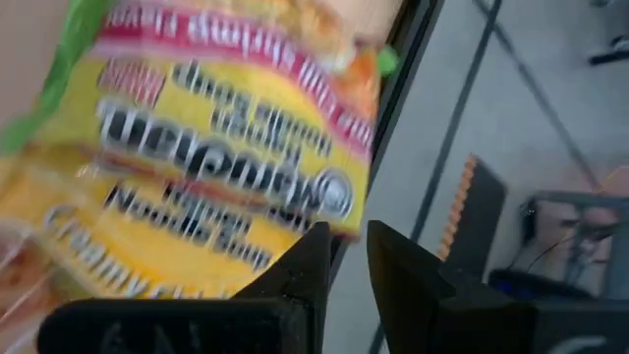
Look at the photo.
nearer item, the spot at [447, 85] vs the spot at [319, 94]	the spot at [319, 94]
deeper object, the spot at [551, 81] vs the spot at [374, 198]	the spot at [551, 81]
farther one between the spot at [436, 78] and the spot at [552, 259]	the spot at [552, 259]
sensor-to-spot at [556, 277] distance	2.05 m
